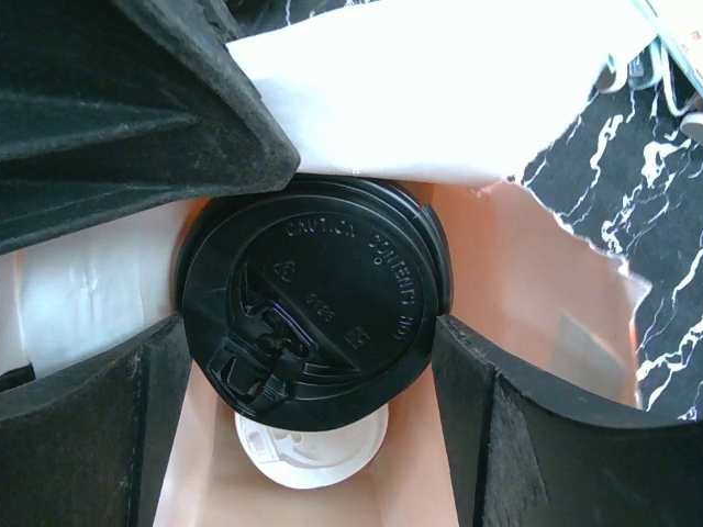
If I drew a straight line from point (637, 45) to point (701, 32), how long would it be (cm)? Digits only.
5.7
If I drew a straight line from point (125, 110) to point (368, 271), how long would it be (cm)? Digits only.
8.0
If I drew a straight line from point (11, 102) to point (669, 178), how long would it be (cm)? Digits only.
50.7
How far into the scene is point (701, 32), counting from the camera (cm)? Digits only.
38.5
